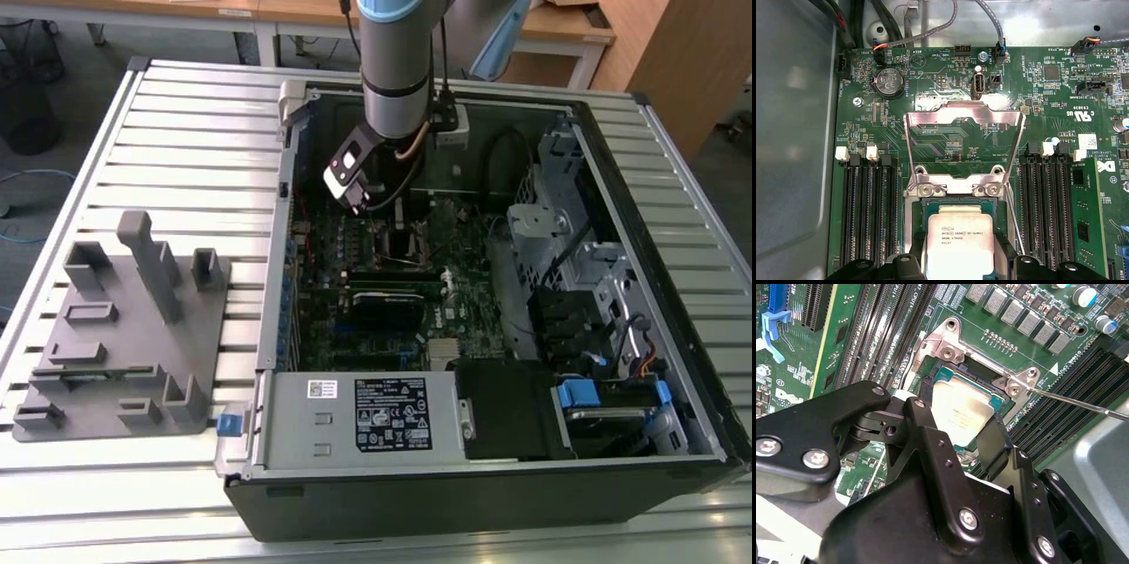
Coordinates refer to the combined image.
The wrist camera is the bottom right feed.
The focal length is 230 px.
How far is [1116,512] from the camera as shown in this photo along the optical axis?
0.417 feet

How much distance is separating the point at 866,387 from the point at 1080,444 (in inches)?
5.95

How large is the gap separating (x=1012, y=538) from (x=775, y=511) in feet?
0.23

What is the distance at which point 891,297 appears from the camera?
117 mm

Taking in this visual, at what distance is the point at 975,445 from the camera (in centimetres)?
17.5

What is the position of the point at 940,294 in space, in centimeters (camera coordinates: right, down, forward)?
(-0.1, -6.4, 11.6)

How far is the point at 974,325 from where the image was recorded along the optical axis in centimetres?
12.4

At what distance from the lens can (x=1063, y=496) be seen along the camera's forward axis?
105 mm

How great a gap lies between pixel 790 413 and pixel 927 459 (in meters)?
0.05

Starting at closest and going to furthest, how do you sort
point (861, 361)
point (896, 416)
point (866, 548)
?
point (866, 548) < point (896, 416) < point (861, 361)

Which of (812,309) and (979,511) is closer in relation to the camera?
(979,511)

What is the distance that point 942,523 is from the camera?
0.06 meters

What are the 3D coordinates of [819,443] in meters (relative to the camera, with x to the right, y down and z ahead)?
(-0.036, 0.006, 0.067)

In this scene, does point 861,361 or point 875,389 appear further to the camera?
point 861,361

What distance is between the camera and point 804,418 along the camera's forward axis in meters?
0.07

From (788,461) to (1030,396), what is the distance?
132 millimetres

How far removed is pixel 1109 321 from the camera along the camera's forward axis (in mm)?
113
